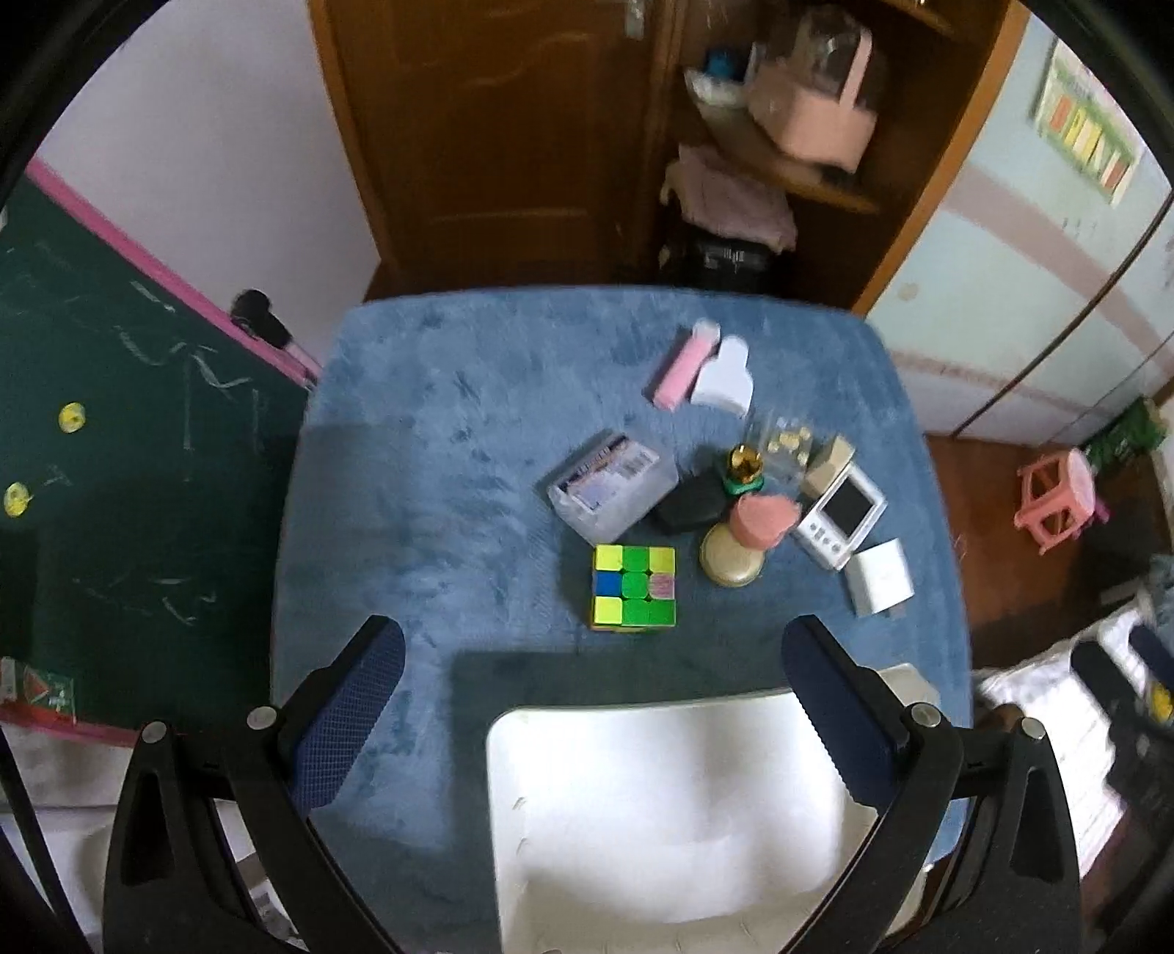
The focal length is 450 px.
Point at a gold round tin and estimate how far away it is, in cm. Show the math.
Pixel: (731, 562)
Edges: (712, 580), (740, 543)
Size in the image = sqrt((740 - 712)^2 + (580 - 543)^2) = 46 px
Real size: about 3.6 cm
Distance = focal length * real size / size in the image = 450 * 3.6 / 46 = 35.2 cm
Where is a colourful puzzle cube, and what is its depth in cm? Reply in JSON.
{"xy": [633, 588], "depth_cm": 28.5}
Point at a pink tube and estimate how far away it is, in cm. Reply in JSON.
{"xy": [683, 371], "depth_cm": 38.4}
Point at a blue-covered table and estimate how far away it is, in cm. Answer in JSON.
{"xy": [441, 514], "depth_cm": 34.9}
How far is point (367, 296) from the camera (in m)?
1.205
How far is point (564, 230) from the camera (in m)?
1.224
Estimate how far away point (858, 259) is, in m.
0.650
